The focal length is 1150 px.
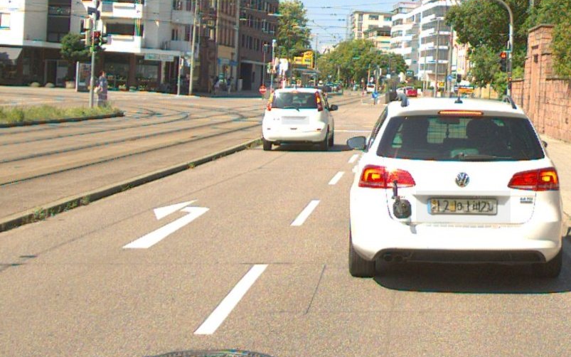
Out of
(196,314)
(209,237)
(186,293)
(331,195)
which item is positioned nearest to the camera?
(196,314)

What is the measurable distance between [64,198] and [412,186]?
25.8 ft

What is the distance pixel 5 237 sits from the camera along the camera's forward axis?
40.6 feet

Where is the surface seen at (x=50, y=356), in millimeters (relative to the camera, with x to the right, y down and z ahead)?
(-1308, 951, 6818)

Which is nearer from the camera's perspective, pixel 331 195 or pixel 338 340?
pixel 338 340

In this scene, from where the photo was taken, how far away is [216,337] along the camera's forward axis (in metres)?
7.35

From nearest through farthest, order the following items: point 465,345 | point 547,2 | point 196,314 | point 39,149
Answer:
point 465,345
point 196,314
point 39,149
point 547,2

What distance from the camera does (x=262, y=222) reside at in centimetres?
1363

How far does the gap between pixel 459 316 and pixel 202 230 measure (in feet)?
18.1

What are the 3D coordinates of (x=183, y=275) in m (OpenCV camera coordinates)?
(-0.84, 0.77, 9.87)

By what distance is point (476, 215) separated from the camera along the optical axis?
8.36 m

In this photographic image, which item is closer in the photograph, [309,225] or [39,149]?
[309,225]

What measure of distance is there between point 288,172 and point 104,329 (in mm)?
14131

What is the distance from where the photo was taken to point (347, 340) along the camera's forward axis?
7.47m

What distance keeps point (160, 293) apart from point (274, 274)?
3.90 feet

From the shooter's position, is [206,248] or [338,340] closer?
[338,340]

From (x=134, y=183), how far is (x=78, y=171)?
1707 mm

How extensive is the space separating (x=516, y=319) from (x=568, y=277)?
1.33 metres

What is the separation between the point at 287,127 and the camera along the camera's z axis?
96.0 feet

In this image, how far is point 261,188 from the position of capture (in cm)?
1848

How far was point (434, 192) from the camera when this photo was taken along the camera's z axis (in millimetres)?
8291

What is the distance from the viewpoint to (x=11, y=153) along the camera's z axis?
78.0 feet

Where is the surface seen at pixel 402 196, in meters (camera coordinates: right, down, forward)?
(0.84, 0.13, 8.29)
